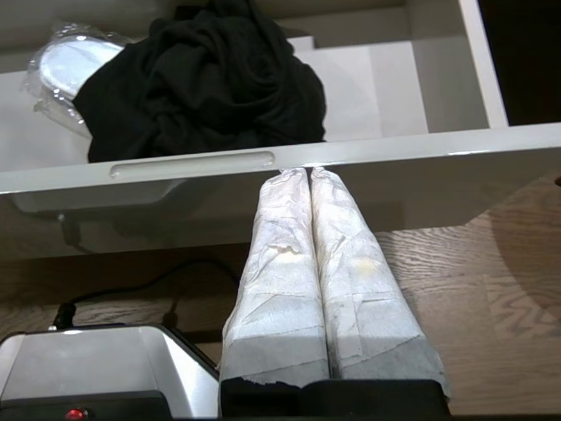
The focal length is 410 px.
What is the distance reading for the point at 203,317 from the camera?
2.856ft

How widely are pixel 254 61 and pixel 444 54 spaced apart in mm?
207

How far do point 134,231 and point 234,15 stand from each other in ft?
0.944

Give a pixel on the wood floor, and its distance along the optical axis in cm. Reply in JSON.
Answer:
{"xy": [533, 307], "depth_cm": 82.7}

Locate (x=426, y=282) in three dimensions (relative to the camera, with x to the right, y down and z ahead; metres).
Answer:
(0.300, 0.149, 0.854)

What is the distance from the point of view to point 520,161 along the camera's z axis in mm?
320

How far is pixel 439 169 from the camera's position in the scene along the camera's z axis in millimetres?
326

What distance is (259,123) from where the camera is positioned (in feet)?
1.335

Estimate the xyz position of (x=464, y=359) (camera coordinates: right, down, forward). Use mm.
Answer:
(360, 290, 809)

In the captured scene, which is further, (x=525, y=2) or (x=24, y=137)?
(x=525, y=2)

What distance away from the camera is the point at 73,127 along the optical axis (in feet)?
1.846

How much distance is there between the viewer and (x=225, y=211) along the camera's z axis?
0.388 m

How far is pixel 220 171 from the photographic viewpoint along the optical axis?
1.008ft

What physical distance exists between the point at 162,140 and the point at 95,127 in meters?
0.111

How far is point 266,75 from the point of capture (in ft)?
1.318

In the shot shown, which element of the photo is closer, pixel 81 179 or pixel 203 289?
pixel 81 179

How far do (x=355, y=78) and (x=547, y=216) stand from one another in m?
0.591

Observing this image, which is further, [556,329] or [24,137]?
[556,329]
